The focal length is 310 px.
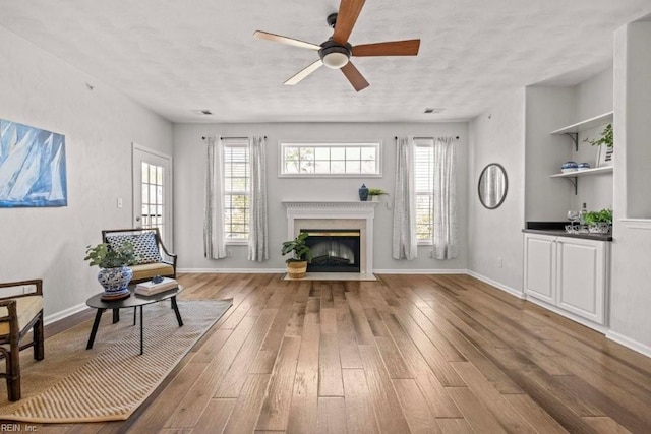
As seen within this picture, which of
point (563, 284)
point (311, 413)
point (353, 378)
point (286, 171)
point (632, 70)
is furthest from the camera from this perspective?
point (286, 171)

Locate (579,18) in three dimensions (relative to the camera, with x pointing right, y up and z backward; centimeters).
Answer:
(212, 166, -262)

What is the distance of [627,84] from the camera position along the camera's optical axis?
2705 millimetres

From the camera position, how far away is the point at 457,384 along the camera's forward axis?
2.02 m

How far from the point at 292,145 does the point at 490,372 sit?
460cm

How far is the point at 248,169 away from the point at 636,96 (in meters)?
5.08

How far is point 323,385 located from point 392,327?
1.20m

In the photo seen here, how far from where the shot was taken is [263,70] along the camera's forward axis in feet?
11.7

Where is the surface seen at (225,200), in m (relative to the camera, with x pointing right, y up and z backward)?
(-1.83, 0.30, -5.74)

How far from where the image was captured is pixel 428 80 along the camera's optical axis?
3.86 meters

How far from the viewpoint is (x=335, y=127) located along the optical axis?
5664 mm

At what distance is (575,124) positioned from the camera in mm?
3656

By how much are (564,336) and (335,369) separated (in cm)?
216

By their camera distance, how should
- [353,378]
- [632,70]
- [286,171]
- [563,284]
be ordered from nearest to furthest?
[353,378], [632,70], [563,284], [286,171]

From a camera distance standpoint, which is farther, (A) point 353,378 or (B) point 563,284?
(B) point 563,284

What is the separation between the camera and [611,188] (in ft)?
11.3

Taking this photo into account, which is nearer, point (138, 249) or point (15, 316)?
point (15, 316)

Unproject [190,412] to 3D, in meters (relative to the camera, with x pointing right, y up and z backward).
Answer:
(-0.75, -1.08, -1.74)

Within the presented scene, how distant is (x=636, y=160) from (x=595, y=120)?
88 centimetres

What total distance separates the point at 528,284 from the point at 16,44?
592 cm

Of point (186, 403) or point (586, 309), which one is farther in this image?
point (586, 309)

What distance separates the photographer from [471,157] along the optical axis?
5.49m

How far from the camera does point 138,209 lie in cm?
467
